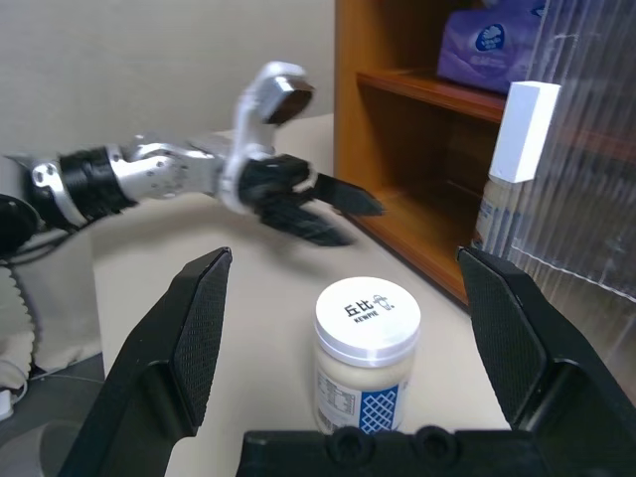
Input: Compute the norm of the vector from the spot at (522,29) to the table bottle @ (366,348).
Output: 0.258 metres
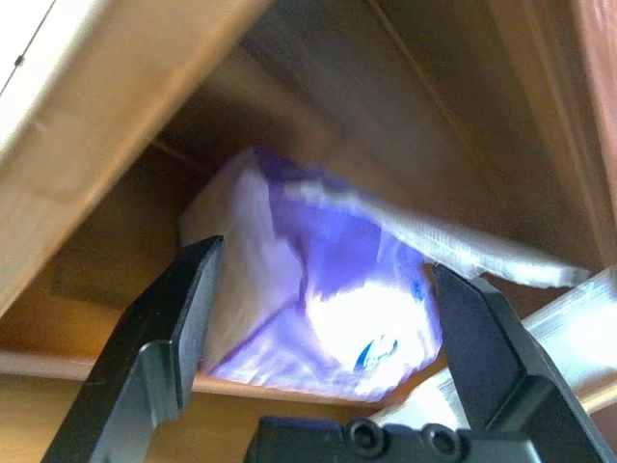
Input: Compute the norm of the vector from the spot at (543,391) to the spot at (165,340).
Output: 0.073 metres
